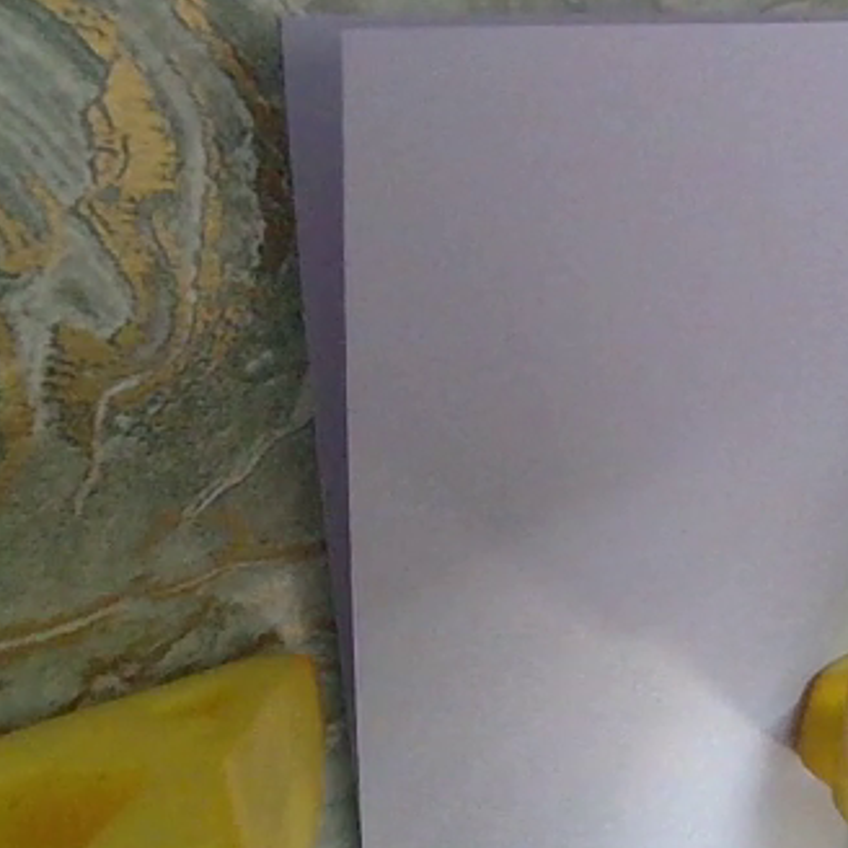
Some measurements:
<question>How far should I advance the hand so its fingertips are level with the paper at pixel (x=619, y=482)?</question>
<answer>Approximately 2.7cm.</answer>
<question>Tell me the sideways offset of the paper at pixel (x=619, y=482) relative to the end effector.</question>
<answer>0.4cm right.</answer>
